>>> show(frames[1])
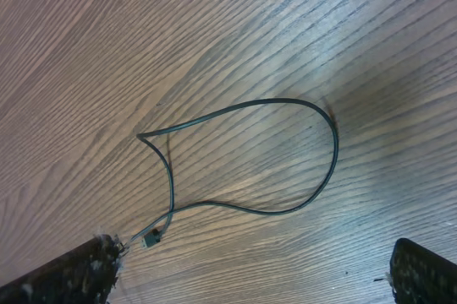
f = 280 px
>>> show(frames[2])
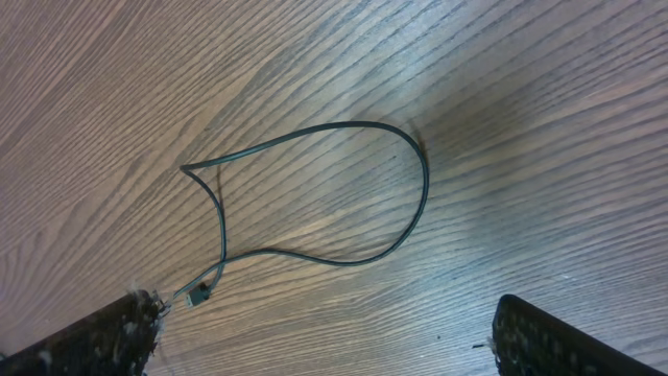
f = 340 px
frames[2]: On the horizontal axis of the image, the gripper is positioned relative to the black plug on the right.
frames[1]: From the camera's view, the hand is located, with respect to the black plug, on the right.
